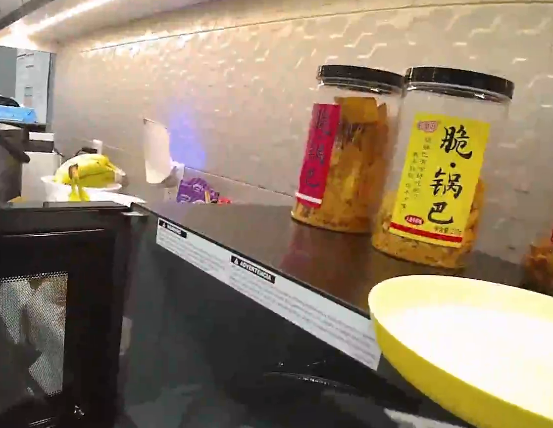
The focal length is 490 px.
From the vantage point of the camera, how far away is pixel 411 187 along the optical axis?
45.3 centimetres

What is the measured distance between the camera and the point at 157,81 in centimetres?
123.4

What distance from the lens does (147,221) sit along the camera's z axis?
19.70 inches

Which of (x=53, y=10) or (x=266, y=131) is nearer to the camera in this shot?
(x=266, y=131)

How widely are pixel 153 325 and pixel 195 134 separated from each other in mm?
628

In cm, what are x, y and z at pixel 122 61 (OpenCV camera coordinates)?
(-43.7, -46.0, 139.1)

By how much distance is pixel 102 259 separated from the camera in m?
0.491

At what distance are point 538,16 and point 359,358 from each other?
481mm

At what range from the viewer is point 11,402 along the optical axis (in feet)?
1.474

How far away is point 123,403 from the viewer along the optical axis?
1.808ft

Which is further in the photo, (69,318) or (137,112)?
(137,112)

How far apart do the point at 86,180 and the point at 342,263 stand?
1018 millimetres

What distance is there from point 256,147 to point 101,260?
1.646ft

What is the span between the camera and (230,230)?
46.2 centimetres

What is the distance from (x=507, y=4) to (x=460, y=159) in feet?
0.925

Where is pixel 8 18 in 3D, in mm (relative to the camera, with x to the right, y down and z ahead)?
(-658, -513, 1128)

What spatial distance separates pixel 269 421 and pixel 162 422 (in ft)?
0.446

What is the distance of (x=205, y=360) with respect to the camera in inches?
24.82

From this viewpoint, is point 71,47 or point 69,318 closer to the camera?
point 69,318

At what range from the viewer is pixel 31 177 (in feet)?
4.598

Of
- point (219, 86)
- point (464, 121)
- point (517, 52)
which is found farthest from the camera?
point (219, 86)

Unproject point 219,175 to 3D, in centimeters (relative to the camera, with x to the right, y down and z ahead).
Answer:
(-11.3, -8.6, 102.1)

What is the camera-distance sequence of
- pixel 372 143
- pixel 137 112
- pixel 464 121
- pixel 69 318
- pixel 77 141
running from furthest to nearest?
1. pixel 77 141
2. pixel 137 112
3. pixel 372 143
4. pixel 69 318
5. pixel 464 121
